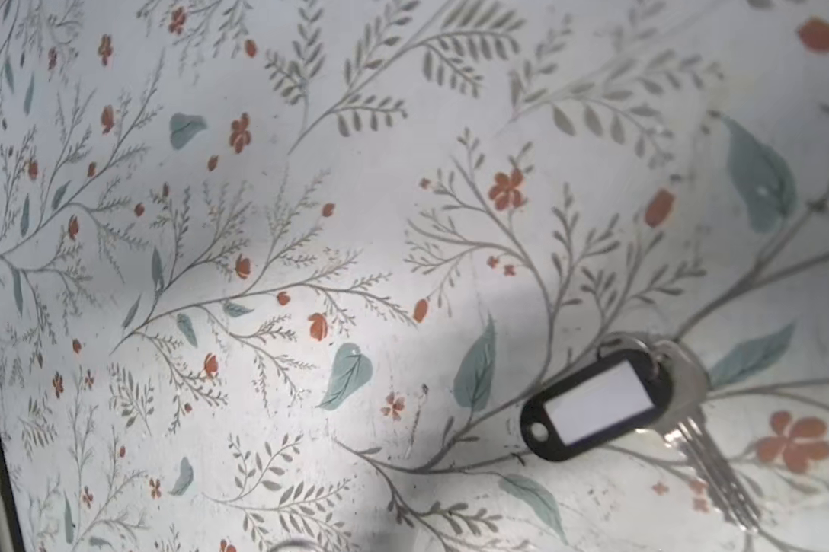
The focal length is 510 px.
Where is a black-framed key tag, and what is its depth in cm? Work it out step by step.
Pixel: (608, 399)
Opposite edges: (535, 455), (657, 359)
Size in pixels = √((657 − 535)² + (455 − 359)²) = 155 px
Actual size ≈ 4.7 cm
Distance = focal length × actual size / size in pixels = 510 × 4.7 / 155 = 15.5 cm
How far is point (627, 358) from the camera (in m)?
0.151
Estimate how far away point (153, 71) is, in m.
0.290
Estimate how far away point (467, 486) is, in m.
0.188
